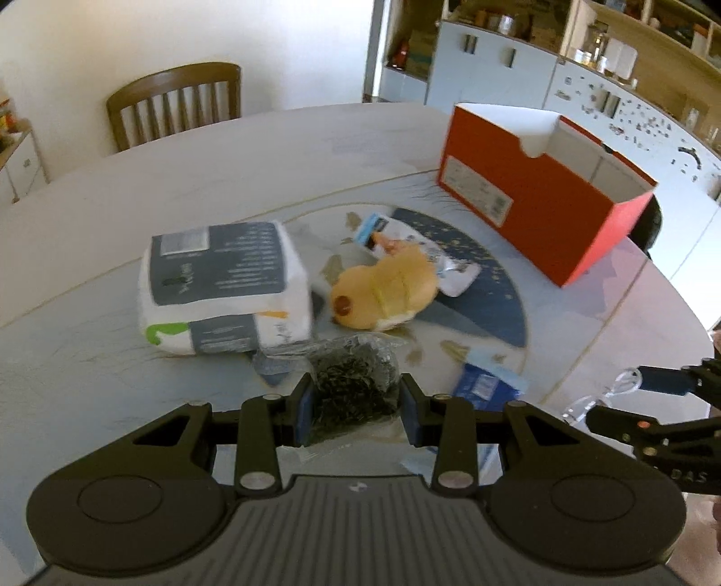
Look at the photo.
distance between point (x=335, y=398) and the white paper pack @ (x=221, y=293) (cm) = 12
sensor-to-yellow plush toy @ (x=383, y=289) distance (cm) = 22
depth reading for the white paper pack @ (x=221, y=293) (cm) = 21
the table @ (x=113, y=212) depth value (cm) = 32
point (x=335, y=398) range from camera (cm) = 14
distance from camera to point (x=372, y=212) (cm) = 35
